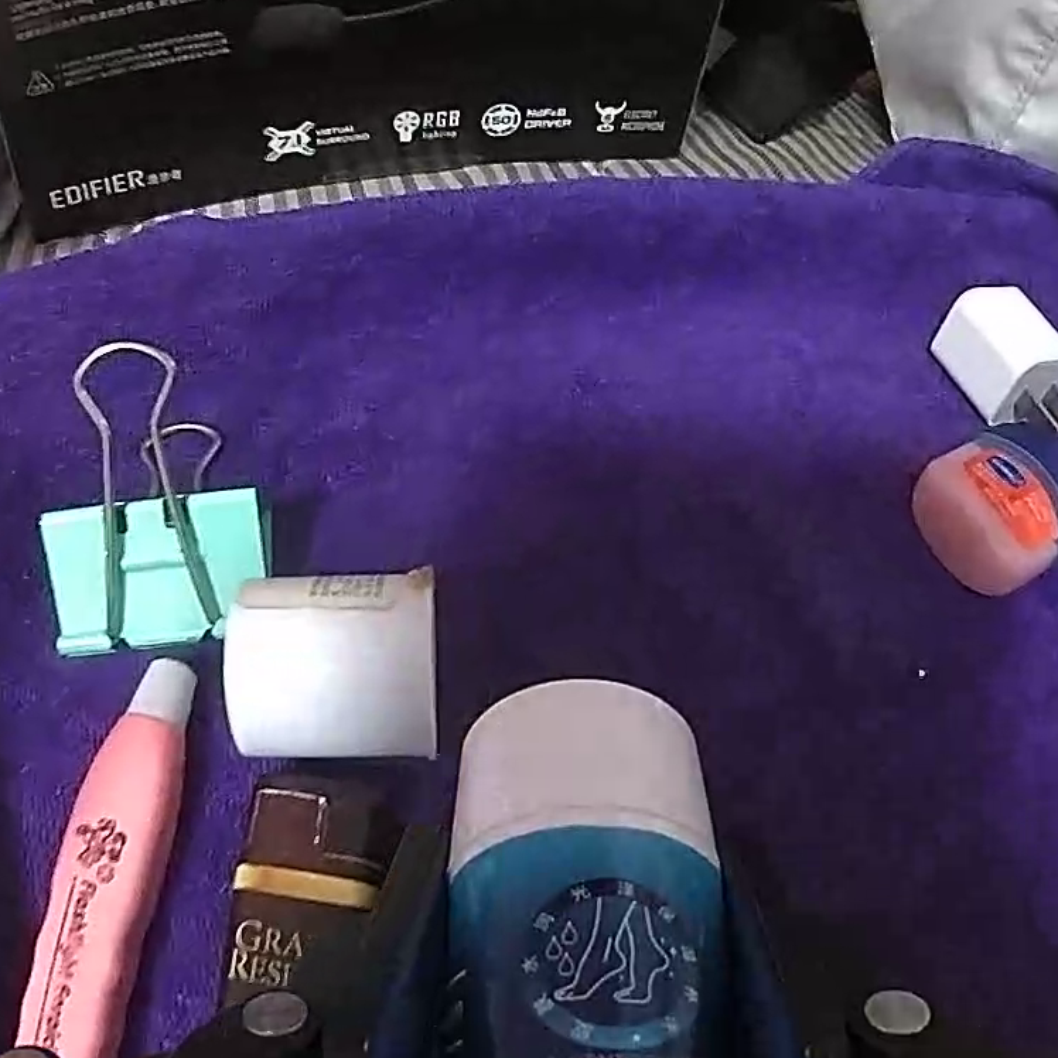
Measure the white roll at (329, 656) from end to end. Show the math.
Physical size ≈ 2.8 cm
Edges: (328, 576), (331, 758)
Size in the image = √((331 − 328)² + (758 − 576)²) = 182 px
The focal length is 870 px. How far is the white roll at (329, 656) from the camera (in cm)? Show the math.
Depth = focal length × physical size / size in the image = 870 × 2.8 / 182 = 13.4 cm
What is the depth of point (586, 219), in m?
0.182
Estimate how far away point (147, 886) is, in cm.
11.7
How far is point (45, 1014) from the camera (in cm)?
10.2
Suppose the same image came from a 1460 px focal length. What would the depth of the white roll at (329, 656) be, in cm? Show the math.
Depth = focal length × physical size / size in the image = 1460 × 2.8 / 182 = 22.5 cm
